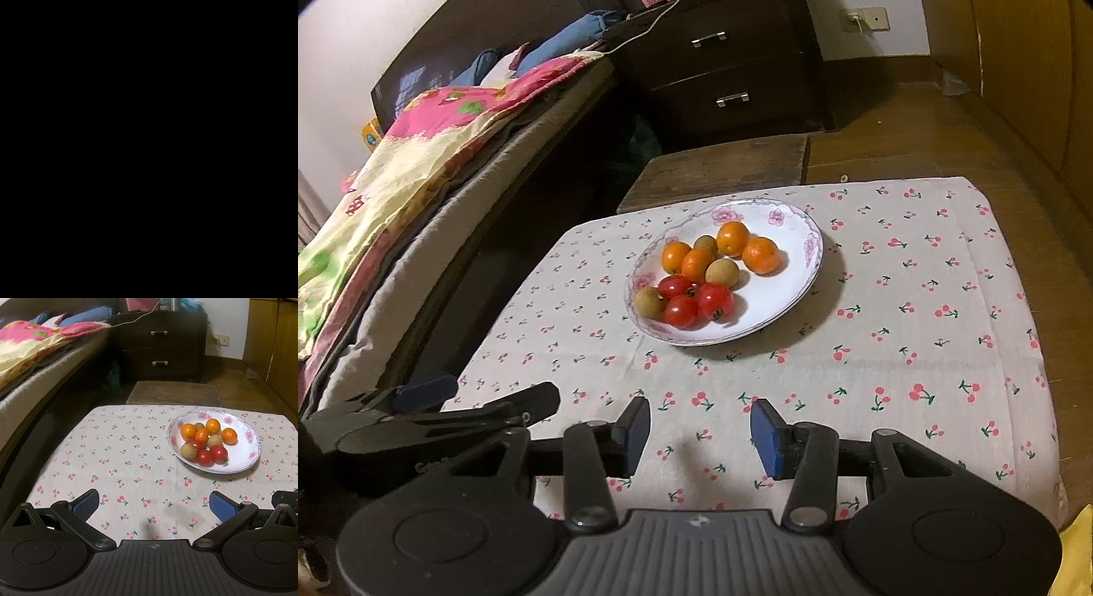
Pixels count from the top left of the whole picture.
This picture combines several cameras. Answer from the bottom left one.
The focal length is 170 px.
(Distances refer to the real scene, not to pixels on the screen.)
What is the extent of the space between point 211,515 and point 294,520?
182mm

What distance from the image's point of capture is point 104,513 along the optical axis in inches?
9.56

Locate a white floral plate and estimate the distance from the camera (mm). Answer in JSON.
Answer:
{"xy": [250, 444], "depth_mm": 299}

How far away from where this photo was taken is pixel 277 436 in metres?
0.335

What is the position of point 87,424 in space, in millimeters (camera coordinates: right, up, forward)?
(-159, 59, 419)

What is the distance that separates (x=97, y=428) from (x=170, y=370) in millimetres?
788

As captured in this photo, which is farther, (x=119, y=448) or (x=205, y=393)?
(x=205, y=393)

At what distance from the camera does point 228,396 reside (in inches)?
38.10

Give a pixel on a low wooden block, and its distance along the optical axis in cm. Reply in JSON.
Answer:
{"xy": [174, 391], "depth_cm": 51.1}

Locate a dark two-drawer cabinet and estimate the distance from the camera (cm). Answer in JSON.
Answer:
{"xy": [160, 348], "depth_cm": 90.0}

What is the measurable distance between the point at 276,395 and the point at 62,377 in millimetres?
1139

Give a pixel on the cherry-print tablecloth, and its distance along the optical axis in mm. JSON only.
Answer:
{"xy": [121, 458], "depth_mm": 325}

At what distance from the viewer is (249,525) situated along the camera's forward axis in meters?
0.074

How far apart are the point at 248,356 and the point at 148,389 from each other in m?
1.132

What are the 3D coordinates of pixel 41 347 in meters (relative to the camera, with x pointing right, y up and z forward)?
(-0.316, 0.293, 0.362)

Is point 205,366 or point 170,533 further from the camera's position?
point 205,366

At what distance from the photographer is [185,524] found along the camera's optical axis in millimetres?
224

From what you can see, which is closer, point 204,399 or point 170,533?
point 170,533

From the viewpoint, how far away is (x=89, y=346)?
0.593 m

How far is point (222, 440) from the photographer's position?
32.4 centimetres

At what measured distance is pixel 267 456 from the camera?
298 millimetres
